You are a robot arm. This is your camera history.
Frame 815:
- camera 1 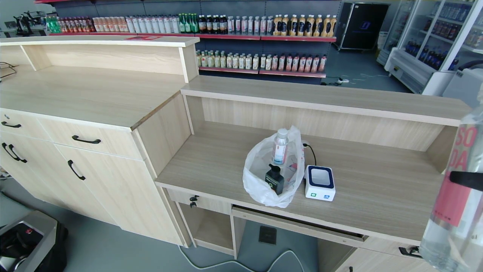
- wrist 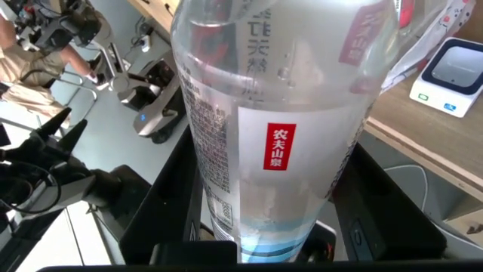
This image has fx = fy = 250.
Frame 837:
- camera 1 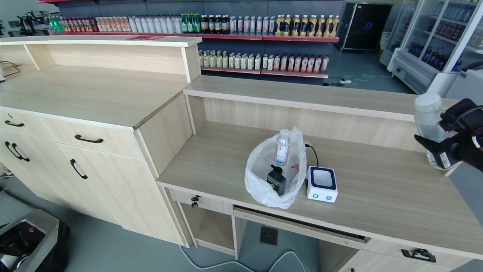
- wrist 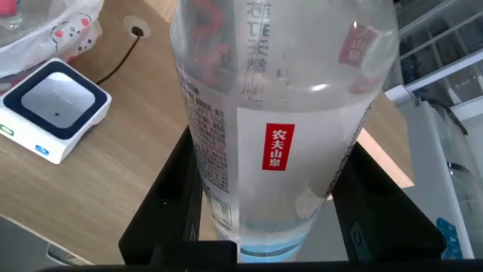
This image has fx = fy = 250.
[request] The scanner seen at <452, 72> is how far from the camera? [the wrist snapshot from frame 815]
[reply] ~43cm
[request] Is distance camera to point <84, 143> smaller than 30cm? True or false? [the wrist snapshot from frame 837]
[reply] false
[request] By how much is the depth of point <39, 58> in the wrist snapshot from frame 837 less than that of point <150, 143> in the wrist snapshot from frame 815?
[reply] 151cm
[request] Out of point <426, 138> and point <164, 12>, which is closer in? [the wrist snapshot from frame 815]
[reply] point <426, 138>
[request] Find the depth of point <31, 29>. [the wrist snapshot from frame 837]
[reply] ~33cm
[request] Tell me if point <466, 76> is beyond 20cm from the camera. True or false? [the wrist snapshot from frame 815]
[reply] true
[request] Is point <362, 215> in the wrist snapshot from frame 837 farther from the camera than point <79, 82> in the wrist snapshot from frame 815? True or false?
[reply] false
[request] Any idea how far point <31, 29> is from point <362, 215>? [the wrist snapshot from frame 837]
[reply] ~44cm
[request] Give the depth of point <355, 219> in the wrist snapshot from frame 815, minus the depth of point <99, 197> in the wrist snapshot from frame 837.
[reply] -29cm
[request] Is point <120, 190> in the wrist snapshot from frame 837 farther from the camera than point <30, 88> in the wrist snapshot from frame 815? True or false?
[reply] false
